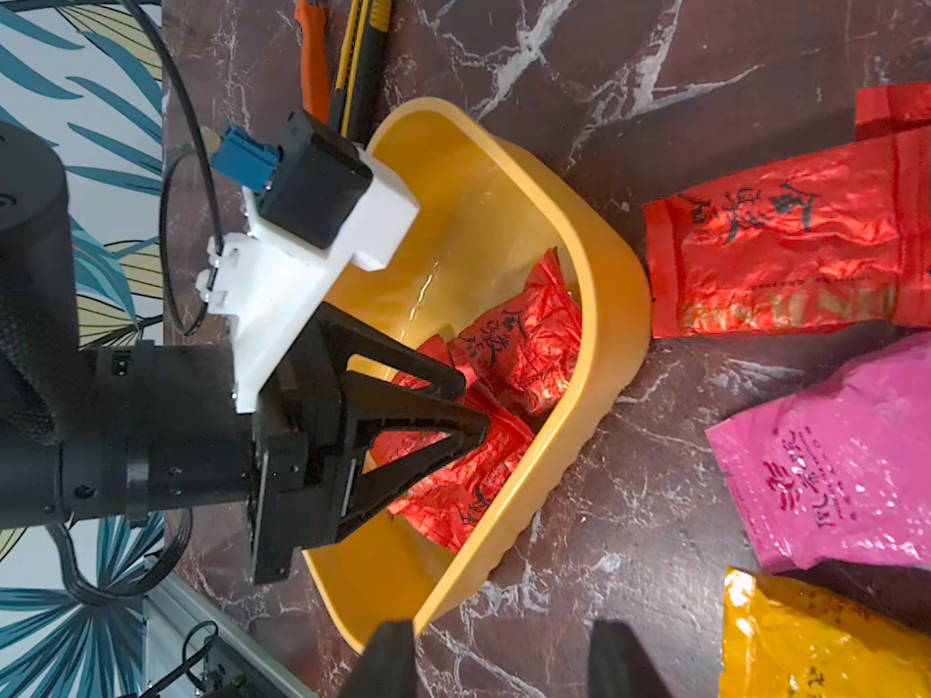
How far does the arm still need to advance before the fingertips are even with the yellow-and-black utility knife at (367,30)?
35.5 cm
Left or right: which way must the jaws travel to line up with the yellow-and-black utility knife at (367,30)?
left
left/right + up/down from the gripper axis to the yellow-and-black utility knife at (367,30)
left: 8.6 cm; up: 6.3 cm
